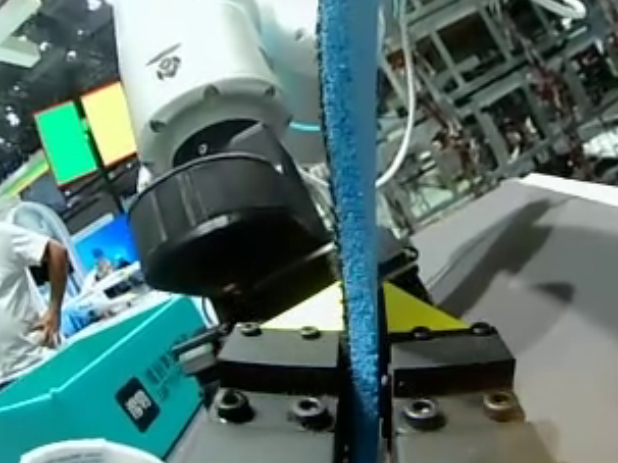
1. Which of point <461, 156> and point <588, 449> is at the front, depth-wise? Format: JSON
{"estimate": "point <588, 449>"}
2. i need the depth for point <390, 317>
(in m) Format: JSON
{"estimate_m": 0.10}
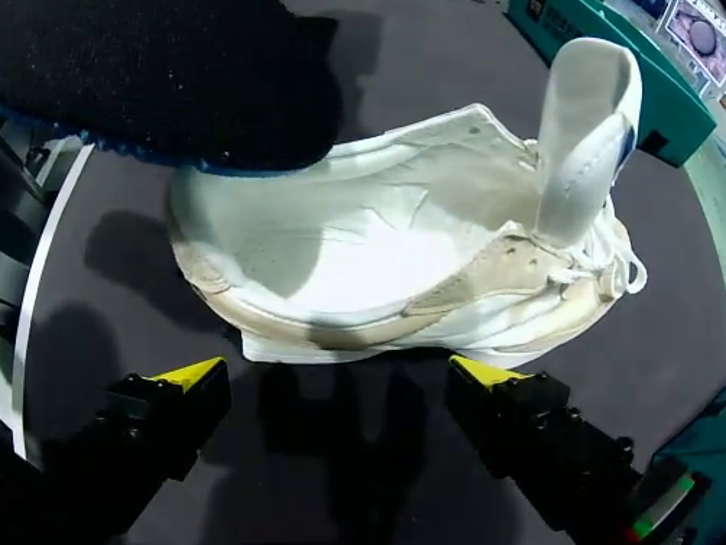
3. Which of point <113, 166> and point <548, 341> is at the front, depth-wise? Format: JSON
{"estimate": "point <548, 341>"}
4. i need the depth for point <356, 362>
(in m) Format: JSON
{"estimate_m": 0.18}
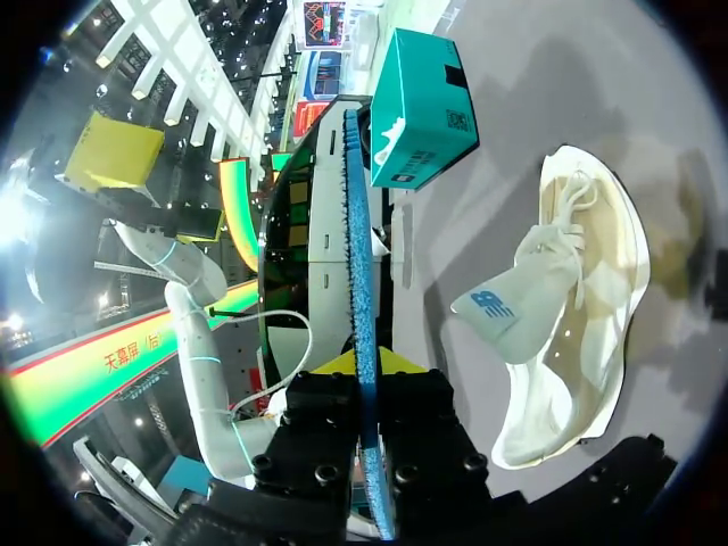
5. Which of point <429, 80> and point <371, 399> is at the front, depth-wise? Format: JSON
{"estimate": "point <371, 399>"}
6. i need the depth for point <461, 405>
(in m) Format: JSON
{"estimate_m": 0.40}
